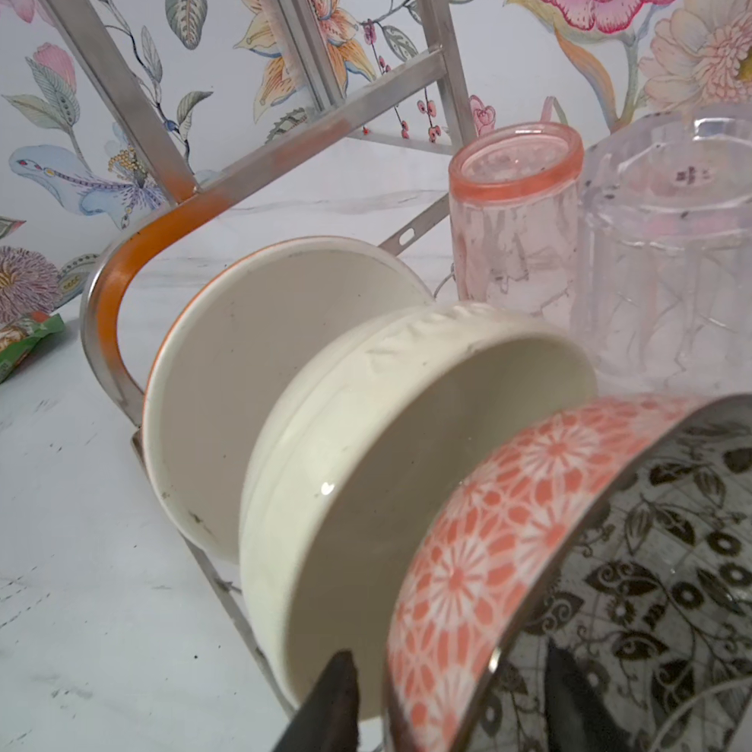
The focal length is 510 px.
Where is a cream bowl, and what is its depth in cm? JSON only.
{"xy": [431, 382], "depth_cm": 10.3}
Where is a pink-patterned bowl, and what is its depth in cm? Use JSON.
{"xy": [613, 544], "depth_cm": 15.5}
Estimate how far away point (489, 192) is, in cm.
19.7
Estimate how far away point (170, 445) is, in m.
0.15
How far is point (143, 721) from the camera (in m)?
0.23
